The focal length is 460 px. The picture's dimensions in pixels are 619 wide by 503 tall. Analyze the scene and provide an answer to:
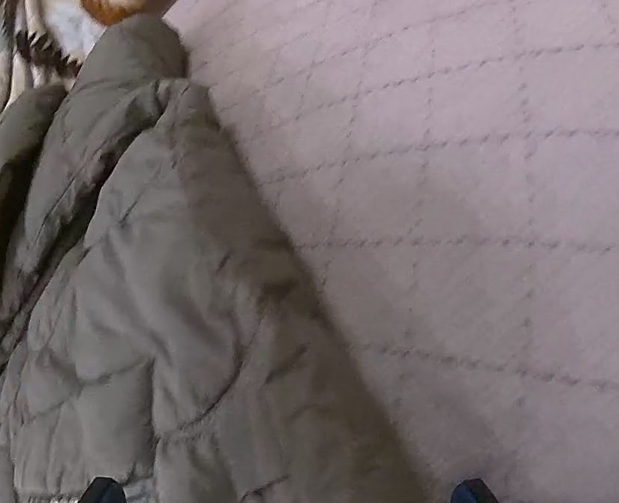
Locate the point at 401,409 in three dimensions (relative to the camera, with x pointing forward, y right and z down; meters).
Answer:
(0.116, 0.025, 0.041)

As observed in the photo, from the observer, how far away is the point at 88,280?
0.196 meters

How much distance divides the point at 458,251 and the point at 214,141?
0.127 m

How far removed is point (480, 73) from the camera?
146mm

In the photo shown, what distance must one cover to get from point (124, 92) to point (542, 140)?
0.809 feet

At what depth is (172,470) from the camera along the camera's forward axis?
0.115m

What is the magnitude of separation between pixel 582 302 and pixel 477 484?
5.0cm

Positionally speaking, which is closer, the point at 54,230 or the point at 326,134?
the point at 326,134

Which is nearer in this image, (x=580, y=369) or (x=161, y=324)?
(x=580, y=369)

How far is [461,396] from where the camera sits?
0.108m

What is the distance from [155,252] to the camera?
154 mm

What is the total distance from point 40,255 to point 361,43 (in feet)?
0.804

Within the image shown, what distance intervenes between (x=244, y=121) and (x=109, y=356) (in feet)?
0.461

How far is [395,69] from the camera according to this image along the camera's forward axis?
0.575 ft

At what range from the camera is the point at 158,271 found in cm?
14.9

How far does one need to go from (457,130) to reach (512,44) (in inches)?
1.67

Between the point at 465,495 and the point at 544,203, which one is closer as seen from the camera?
the point at 465,495

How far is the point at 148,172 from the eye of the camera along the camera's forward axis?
19.7 cm

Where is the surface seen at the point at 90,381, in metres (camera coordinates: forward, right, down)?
(0.167, -0.089, 0.050)

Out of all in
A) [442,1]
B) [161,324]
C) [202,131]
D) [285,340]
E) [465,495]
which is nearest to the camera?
[465,495]

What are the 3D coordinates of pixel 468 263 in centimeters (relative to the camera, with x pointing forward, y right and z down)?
(12.2, 4.3, 0.2)

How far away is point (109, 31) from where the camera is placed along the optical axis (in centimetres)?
33.7

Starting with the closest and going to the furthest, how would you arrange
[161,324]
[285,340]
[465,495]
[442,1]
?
1. [465,495]
2. [285,340]
3. [161,324]
4. [442,1]
